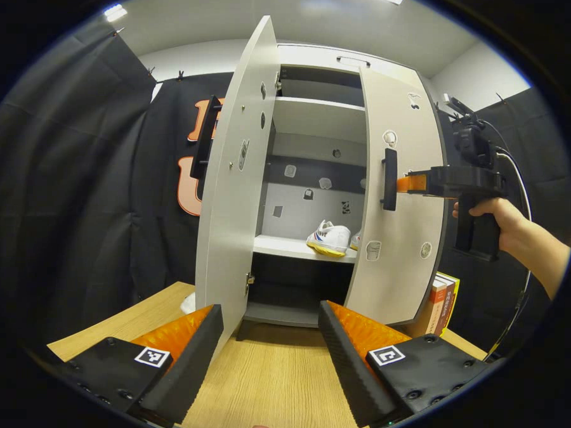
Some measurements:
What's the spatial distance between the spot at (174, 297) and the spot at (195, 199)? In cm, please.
53.1
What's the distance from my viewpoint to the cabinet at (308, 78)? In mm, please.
547
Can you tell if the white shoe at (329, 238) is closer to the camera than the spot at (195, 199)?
yes
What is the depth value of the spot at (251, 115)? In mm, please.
291
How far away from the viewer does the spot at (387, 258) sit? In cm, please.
39.6
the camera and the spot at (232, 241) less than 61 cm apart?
yes
